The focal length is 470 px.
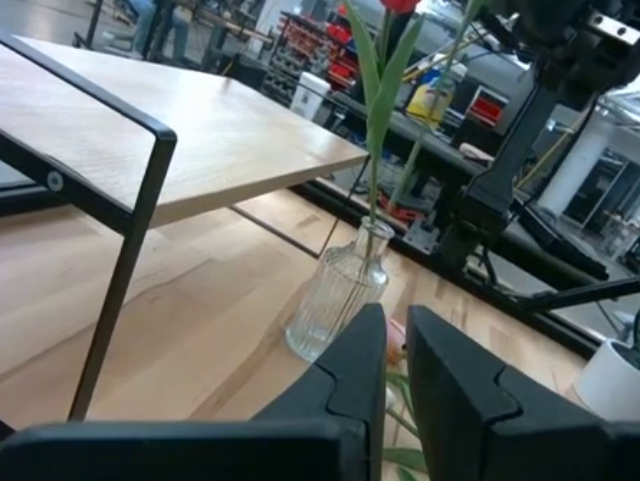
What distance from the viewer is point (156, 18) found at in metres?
3.558

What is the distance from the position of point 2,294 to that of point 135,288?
100 millimetres

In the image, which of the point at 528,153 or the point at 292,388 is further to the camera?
the point at 528,153

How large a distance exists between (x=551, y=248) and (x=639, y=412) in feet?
1.907

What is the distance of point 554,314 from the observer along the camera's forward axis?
825mm

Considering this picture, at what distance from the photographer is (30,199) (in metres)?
0.448

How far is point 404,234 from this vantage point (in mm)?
877

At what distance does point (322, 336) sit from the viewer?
1.369 feet

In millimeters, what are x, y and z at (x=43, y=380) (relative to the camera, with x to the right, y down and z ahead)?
(-173, 88, 304)

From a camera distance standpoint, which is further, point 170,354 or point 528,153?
point 528,153

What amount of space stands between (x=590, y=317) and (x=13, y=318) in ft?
2.873

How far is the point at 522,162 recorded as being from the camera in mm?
666

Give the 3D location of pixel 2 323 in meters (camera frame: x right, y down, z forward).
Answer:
(-0.215, 0.056, 0.330)

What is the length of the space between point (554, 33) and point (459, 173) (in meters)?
0.745

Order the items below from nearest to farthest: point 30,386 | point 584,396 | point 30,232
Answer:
point 30,386 < point 30,232 < point 584,396

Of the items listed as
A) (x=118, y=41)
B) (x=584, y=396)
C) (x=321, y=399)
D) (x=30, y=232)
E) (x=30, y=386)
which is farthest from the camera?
(x=118, y=41)

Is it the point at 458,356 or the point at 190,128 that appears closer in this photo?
the point at 458,356

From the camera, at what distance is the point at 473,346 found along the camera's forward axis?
0.080 meters

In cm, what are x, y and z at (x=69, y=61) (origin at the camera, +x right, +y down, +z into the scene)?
(-18.2, -13.1, 35.3)

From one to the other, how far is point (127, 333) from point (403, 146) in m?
0.998

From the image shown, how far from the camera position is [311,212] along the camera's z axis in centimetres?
80.3

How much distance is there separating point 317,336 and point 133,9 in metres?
3.937

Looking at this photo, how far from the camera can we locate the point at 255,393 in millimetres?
371
